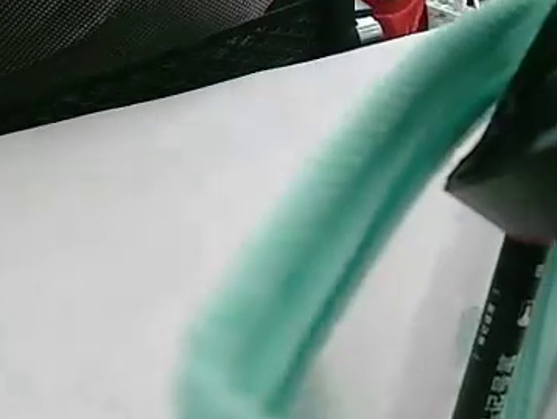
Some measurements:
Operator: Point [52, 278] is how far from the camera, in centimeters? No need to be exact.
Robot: Its depth is about 36 centimeters.
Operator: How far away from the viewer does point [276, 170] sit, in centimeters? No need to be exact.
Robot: Roughly 39 centimeters.
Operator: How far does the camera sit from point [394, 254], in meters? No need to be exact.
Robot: The depth is 0.33 meters.
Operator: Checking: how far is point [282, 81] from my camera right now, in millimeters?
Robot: 462 millimeters, roughly.
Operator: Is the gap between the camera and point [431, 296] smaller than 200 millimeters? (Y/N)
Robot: N.
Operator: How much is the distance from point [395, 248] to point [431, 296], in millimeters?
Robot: My estimate is 34 millimeters.
